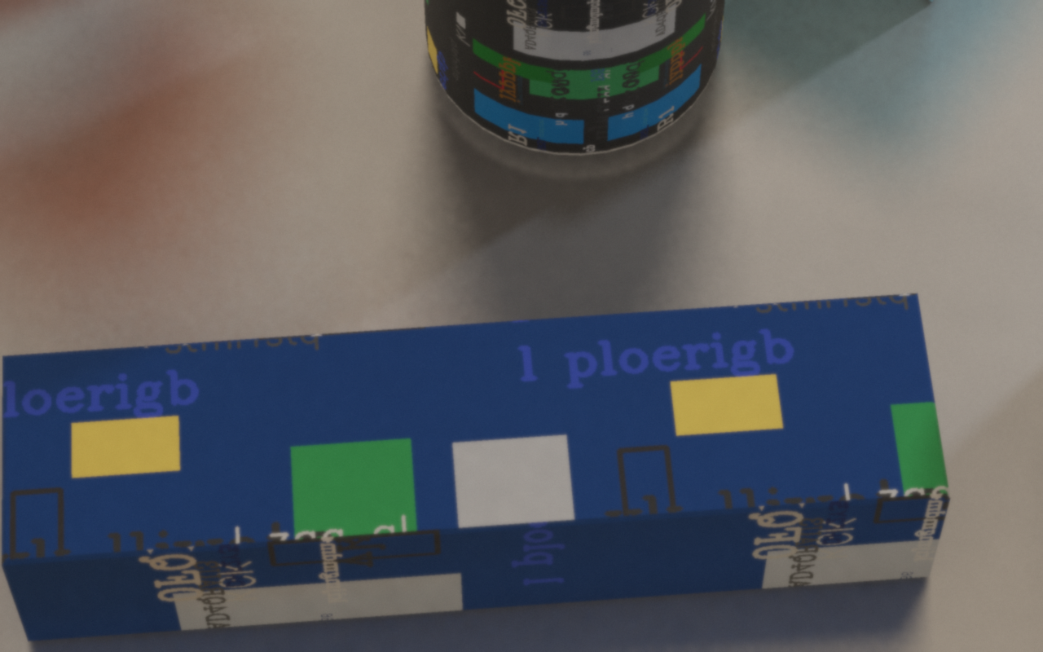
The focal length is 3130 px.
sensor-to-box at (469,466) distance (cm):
61.1
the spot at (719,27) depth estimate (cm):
68.3
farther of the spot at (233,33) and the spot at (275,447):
spot at (233,33)
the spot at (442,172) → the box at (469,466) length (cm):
9.9
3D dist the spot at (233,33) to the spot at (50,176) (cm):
5.4
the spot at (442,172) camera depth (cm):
68.9
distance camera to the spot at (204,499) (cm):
60.8
